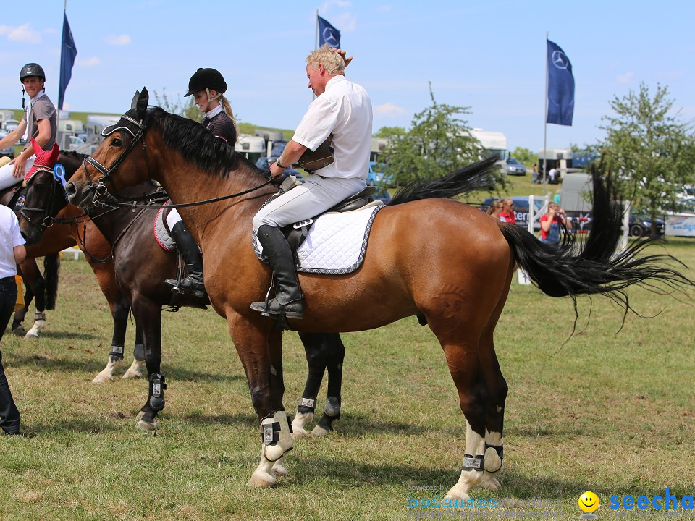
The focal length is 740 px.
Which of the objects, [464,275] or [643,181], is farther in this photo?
[643,181]

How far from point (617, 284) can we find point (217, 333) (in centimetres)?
729

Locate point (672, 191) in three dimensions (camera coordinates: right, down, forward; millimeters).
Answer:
(15608, -3324, 35333)

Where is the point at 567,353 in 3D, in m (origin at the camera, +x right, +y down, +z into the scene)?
(3.29, 1.39, 10.99)

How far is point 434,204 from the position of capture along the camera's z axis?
5.29 m

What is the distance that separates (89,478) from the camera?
5411mm

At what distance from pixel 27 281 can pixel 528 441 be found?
7782 millimetres

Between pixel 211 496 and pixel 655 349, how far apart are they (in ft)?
27.3

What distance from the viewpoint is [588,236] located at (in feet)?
18.8

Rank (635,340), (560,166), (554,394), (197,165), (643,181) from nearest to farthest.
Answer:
(197,165), (554,394), (635,340), (643,181), (560,166)

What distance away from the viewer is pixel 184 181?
19.8 feet

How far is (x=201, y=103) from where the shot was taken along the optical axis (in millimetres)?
6859

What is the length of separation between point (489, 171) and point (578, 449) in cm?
273

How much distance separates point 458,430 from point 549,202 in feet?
41.7

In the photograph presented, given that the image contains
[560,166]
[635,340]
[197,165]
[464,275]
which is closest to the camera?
[464,275]

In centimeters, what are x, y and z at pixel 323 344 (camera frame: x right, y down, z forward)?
(-24, 84, 732)

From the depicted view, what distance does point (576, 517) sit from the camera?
484 centimetres

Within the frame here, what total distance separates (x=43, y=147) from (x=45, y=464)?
4.20 metres

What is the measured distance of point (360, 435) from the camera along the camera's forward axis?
701 centimetres

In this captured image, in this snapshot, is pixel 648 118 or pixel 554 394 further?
pixel 648 118

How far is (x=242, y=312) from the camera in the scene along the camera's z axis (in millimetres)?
5595

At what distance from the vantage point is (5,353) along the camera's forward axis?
9878mm

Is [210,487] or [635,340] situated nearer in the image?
[210,487]
